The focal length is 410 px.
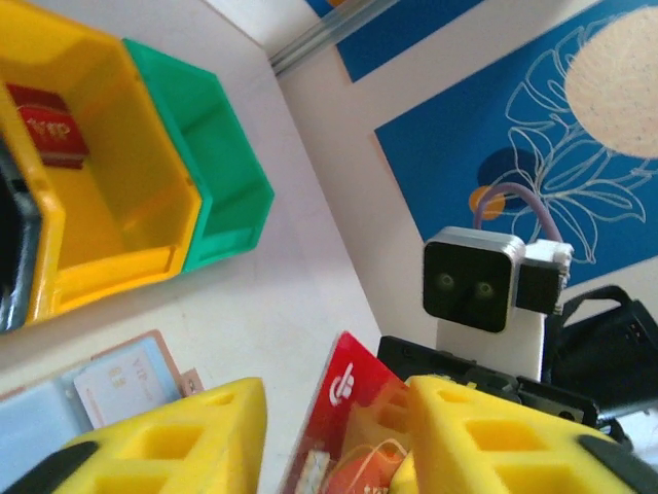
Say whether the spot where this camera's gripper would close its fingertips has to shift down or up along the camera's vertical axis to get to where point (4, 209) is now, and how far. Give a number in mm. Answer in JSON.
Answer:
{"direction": "up", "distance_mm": 52}

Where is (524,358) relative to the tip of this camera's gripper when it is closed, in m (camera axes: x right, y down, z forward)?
(0.089, 0.017, 0.093)

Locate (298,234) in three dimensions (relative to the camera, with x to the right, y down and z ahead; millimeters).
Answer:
(-47, -19, 612)

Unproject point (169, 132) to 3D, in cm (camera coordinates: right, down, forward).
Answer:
(-12.2, -8.7, 30.7)

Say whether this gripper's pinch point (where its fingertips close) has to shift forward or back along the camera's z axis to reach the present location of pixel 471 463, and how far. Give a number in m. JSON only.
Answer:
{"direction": "back", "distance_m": 0.036}

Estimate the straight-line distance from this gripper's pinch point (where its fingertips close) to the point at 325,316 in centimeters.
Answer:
48.4

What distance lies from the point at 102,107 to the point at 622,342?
38.9 centimetres

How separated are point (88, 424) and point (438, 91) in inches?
29.83

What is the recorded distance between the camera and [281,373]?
1.415 ft

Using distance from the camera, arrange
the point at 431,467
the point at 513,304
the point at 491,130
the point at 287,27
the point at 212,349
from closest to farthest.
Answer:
the point at 431,467 < the point at 513,304 < the point at 212,349 < the point at 491,130 < the point at 287,27

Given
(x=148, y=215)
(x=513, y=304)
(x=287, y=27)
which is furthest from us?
(x=287, y=27)

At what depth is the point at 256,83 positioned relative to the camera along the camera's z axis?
0.720 meters

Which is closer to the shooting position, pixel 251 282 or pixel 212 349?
pixel 212 349

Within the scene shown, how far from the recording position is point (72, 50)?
27.7 cm

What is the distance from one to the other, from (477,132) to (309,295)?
17.71 inches

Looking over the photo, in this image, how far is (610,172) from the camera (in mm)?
657

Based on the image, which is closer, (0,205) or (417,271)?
(0,205)

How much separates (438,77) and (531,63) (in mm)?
161

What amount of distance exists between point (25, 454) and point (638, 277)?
78.3 cm

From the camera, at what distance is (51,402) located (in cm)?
22.6

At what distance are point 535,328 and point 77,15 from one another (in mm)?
472

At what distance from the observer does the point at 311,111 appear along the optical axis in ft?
2.854

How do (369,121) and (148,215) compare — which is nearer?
(148,215)

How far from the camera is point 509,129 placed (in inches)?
28.45

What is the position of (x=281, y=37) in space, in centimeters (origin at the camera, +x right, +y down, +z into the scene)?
(-9.9, -42.9, 82.7)

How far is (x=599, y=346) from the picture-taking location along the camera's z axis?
0.228 m

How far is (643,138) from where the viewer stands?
0.640 meters
